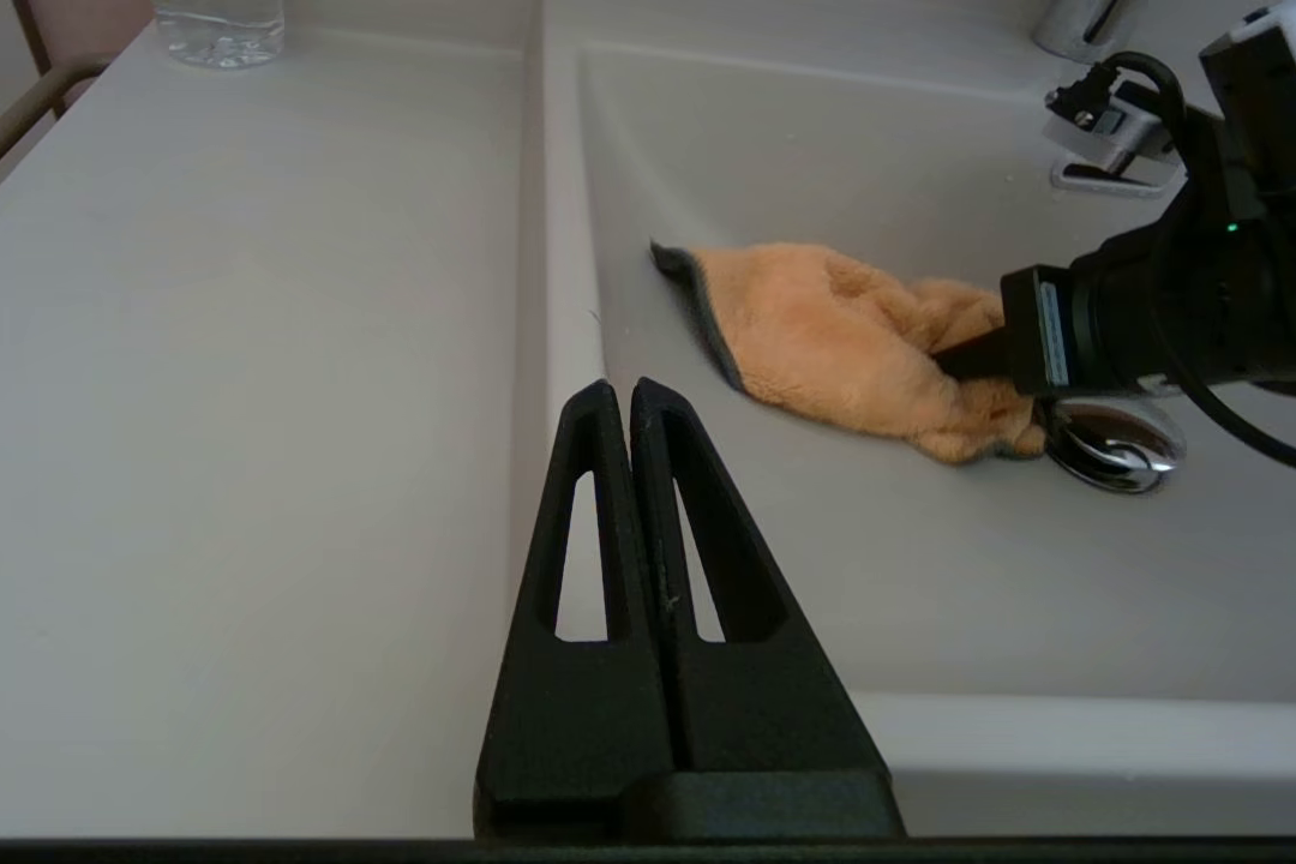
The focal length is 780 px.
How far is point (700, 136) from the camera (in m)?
0.39
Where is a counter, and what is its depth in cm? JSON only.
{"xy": [145, 420], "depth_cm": 25.4}
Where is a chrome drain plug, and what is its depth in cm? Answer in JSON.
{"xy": [1111, 437], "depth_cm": 37.8}
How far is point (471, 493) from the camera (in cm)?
25.1
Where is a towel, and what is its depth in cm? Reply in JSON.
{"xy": [829, 336], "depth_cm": 34.2}
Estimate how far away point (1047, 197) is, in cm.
41.0
